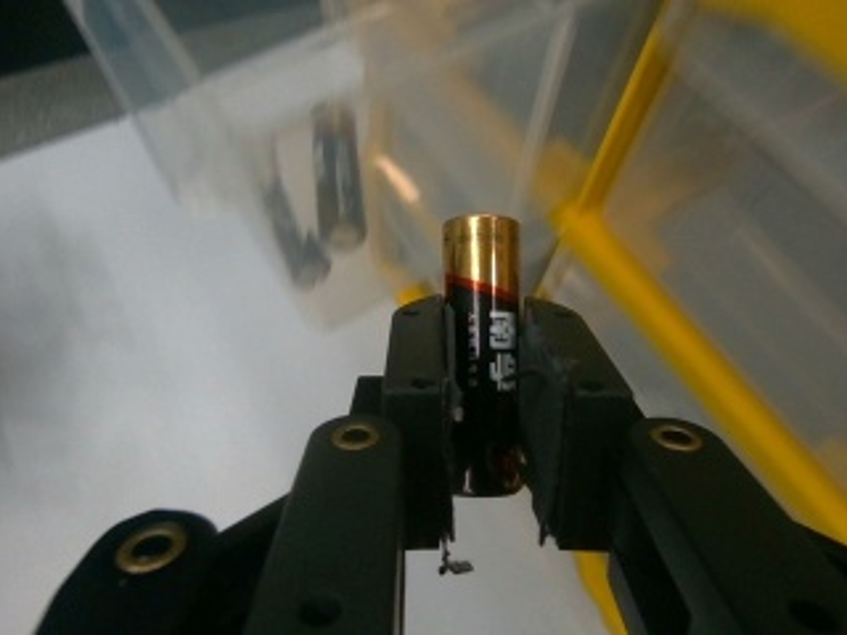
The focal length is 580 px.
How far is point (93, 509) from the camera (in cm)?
34.1
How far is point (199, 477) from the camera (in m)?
0.35
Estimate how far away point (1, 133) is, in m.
1.20
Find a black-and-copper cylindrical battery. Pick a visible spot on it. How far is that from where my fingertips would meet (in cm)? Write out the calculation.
Where the fingertips would meet: at (470, 350), depth ~ 11.2 cm
Black-and-copper cylindrical battery: at (483, 234), depth ~ 9.6 cm
Forward = object depth - fingertip depth = 9.6 - 11.2 = -1.6 cm
Right of the fingertips ~ 0.1 cm
Down from the fingertips ~ -2.0 cm
Distance = sqrt(forward**2 + right**2 + down**2) = sqrt((-1.6)**2 + 0.1**2 + (-2.0)**2) = 2.6 cm
